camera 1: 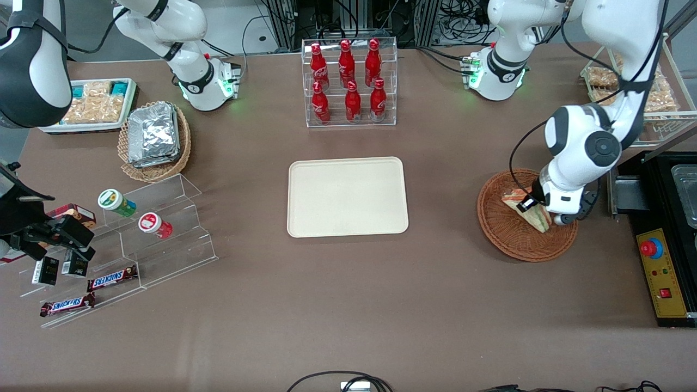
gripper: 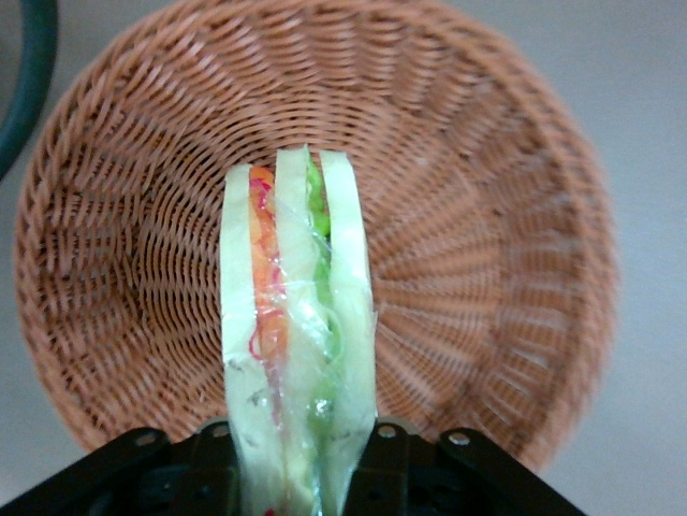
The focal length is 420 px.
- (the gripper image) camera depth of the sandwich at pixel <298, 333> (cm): 11
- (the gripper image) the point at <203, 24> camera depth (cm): 18
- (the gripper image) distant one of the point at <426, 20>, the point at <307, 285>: point at <426, 20>
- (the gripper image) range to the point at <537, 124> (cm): 18
